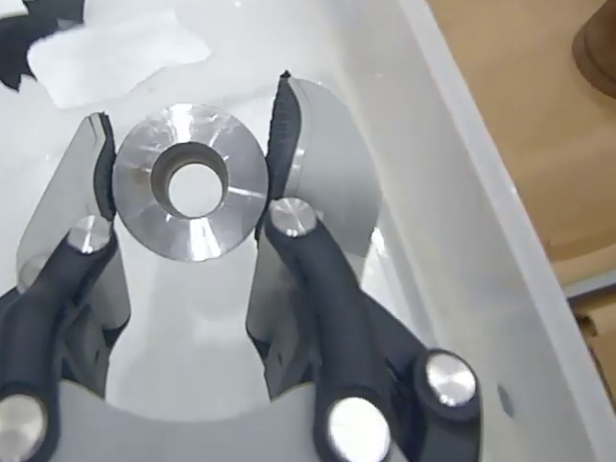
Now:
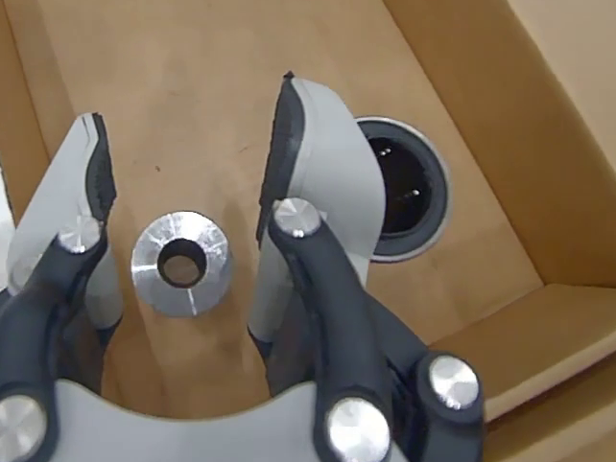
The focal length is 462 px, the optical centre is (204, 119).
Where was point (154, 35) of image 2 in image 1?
out of view
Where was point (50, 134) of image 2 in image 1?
out of view
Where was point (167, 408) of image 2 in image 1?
hidden
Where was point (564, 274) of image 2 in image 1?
out of view
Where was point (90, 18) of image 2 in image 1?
out of view
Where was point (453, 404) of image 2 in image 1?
on the gripper
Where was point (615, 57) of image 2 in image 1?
out of view
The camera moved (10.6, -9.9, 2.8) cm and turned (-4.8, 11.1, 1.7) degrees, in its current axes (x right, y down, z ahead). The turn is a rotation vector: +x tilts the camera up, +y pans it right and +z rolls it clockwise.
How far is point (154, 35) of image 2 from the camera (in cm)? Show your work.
Same point in image 1: out of view, so can't triangulate
Depth ~ 25.2 cm
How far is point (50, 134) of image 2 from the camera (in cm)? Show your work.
Same point in image 1: out of view, so can't triangulate
Depth ~ 23.7 cm
